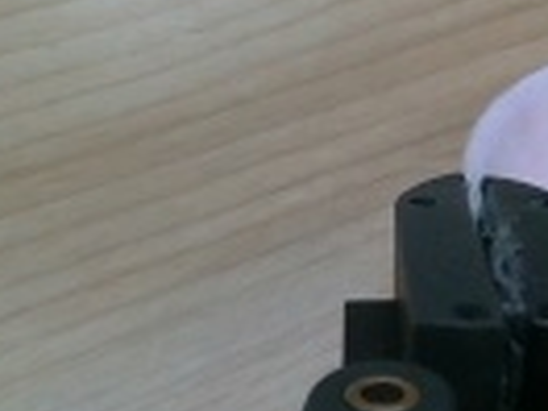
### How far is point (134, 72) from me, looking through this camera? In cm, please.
13.9 cm

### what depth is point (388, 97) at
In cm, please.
13.8 cm

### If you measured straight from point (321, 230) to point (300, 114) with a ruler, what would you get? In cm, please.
2.1 cm

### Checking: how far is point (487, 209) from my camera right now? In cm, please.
9.6 cm

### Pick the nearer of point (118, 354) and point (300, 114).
Point (118, 354)

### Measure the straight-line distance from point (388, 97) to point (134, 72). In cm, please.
3.8 cm

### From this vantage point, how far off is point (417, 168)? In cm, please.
13.2 cm

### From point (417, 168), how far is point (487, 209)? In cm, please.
3.6 cm

